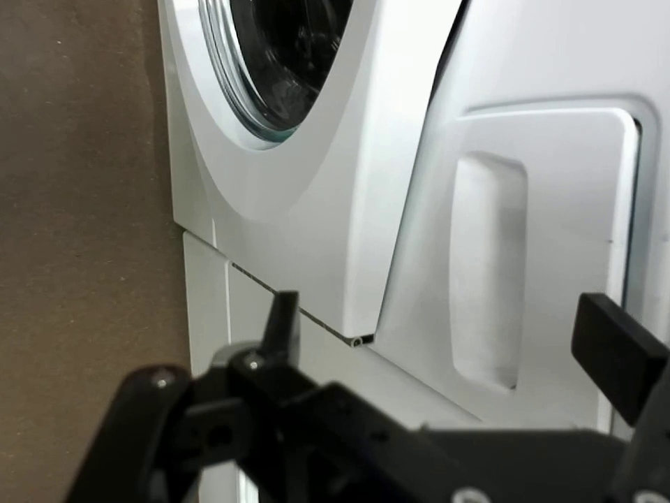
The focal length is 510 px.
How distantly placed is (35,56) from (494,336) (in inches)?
30.83

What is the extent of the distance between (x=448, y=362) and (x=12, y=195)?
740 millimetres

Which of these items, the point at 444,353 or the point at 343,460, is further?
the point at 444,353

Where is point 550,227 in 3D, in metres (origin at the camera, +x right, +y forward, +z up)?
(0.084, 0.199, 0.009)

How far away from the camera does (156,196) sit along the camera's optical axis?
2.789 ft

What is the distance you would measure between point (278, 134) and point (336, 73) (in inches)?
6.24

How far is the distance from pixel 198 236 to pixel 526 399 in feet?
1.92

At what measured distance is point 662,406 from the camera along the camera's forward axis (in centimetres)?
9.2

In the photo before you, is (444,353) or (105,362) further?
(105,362)

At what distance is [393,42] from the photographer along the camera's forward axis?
0.703 ft

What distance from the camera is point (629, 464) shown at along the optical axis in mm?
75

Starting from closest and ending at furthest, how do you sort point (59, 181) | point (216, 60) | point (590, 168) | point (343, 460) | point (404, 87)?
point (343, 460) < point (590, 168) < point (404, 87) < point (216, 60) < point (59, 181)

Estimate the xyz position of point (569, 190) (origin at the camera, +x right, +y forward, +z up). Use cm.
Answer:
(8.7, 18.9, 2.3)

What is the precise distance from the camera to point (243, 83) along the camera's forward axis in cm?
48.5

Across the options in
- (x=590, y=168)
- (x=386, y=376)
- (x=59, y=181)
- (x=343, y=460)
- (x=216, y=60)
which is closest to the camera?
(x=343, y=460)

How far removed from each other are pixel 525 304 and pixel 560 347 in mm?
22

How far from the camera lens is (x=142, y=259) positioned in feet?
2.81

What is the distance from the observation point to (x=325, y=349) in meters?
0.38

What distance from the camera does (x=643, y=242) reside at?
17.7 cm

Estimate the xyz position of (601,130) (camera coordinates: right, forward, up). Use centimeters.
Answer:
(9.2, 17.6, 4.2)

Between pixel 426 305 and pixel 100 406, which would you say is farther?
pixel 100 406

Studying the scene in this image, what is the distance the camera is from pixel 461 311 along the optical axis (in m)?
0.25

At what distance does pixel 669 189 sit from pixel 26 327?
34.35 inches
